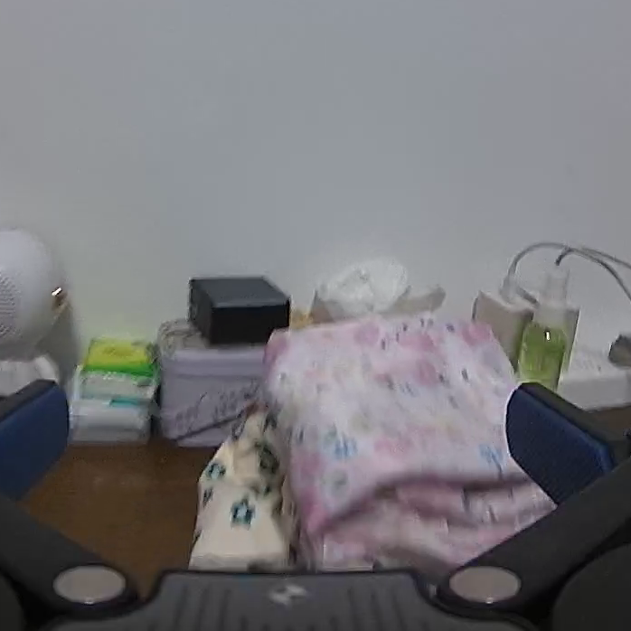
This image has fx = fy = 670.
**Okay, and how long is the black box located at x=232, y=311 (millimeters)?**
My estimate is 70 mm.

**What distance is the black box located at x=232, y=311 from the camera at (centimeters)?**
Roughly 42.8 cm from the viewpoint.

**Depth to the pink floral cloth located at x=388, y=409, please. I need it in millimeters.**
It's about 280 mm away.

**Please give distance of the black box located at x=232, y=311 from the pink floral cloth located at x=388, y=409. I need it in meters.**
Around 0.169 m.

